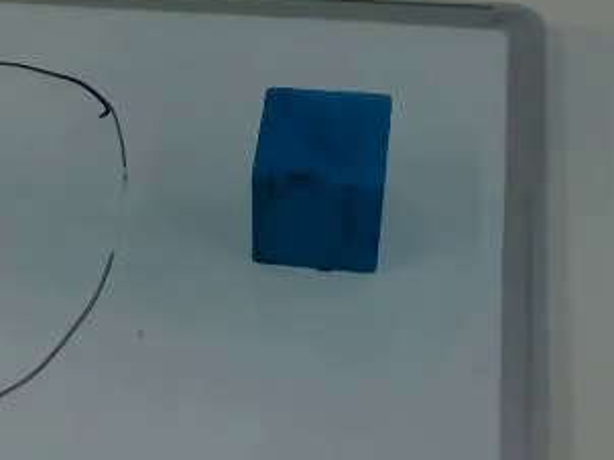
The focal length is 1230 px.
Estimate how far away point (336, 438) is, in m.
0.429
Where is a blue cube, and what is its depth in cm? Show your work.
Pixel: (324, 139)
Endpoints: (311, 264), (326, 92)
Size in the image = √((326 − 311)² + (264 − 92)²) = 173 px
Real size ≈ 6.6 cm
Distance = focal length × real size ÷ size in the image = 1230 × 6.6 ÷ 173 = 46.9 cm
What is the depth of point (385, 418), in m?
0.433
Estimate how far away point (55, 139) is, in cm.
53.7
